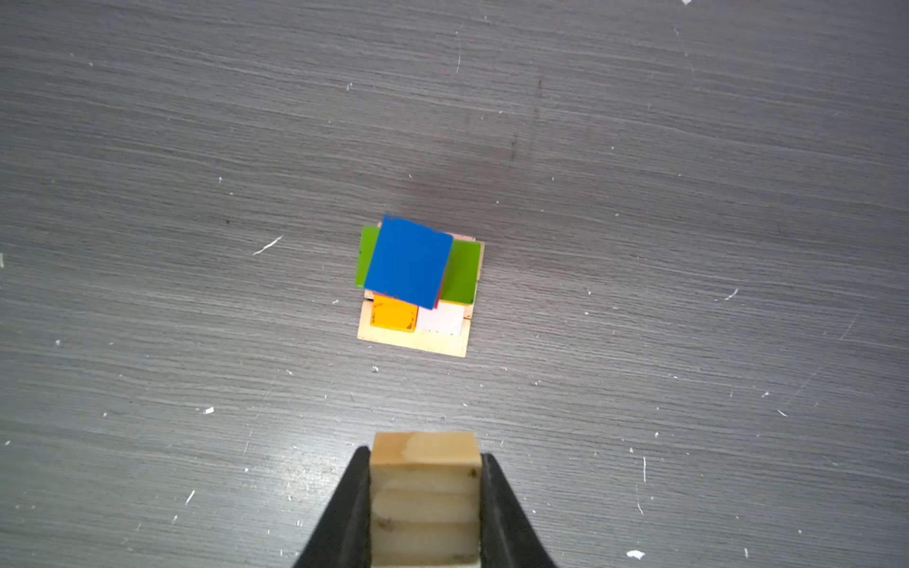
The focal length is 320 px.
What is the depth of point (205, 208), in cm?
23.0
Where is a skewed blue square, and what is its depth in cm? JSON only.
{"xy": [408, 263], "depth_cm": 12.9}
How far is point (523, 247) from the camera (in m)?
0.234
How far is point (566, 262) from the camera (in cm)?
23.4
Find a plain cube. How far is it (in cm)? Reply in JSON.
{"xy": [426, 491], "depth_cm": 8.4}
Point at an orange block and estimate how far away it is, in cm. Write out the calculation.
Location: (393, 315)
Endpoints: (372, 310), (416, 319)
Span in pixels = √((416 − 372)² + (319 − 310)²) = 45 px
True span ≈ 2.9 cm
Depth = focal length × true span / span in pixels = 320 × 2.9 / 45 = 20.6 cm
